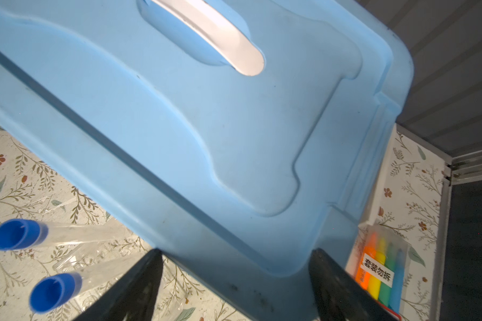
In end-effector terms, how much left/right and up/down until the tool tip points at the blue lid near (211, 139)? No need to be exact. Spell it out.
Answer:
One centimetre to the left; five centimetres up.
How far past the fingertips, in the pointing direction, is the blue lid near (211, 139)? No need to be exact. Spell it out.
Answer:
Four centimetres.
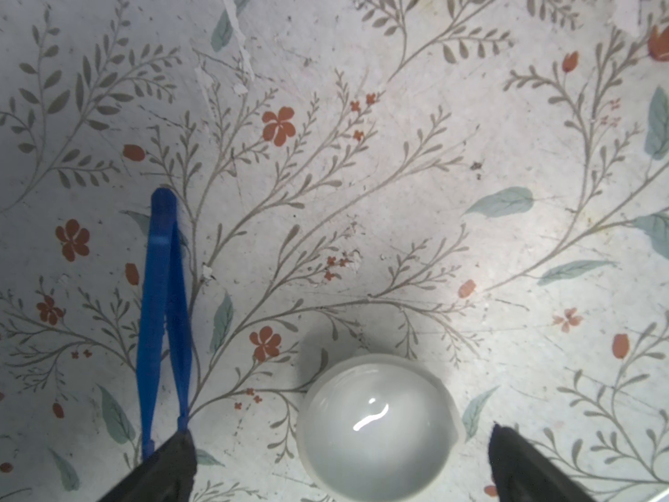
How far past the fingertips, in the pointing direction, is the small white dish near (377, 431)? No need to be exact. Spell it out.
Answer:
Three centimetres.
